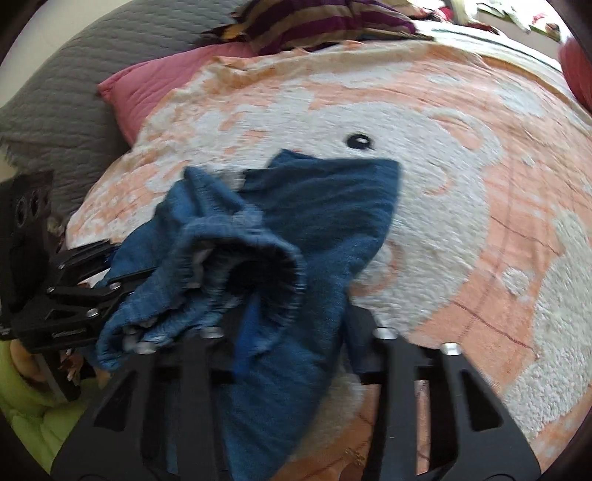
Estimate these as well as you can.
The estimated depth of the spot at 340,418 from the camera is 7.9 cm.
Looking at the spot at 423,178 and the spot at 366,209, the camera sits closer to the spot at 366,209.
Seen from the camera, the spot at 194,282 lies at a depth of 10.6 cm.
Along the camera's viewing axis, the spot at 392,189 is 11.9 cm out.
The spot at 413,143 has a depth from the camera of 17.7 cm.
Measured from the camera, the spot at 365,135 is 20.2 cm away.
